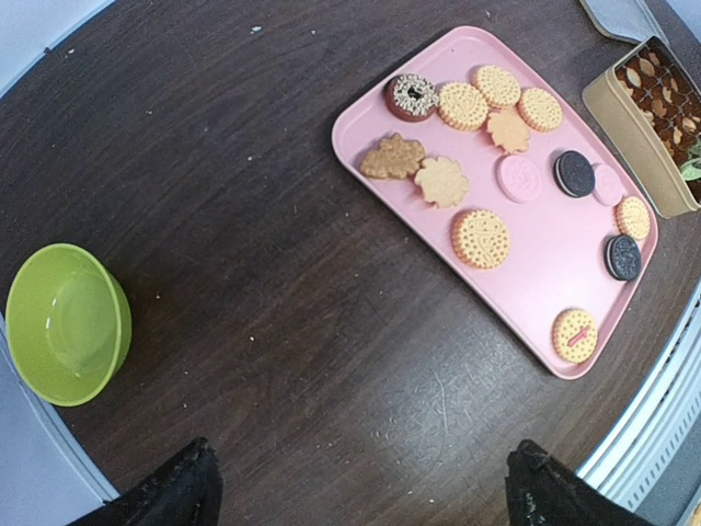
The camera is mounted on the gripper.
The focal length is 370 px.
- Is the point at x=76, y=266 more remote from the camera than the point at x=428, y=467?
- No
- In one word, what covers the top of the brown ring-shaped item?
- Sprinkles
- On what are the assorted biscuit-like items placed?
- On a pink tray
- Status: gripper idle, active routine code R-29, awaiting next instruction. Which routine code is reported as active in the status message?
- The active routine code is R-29.
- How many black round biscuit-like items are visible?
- There are two black round biscuit-like items.
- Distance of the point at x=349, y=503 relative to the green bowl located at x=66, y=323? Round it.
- 27 cm
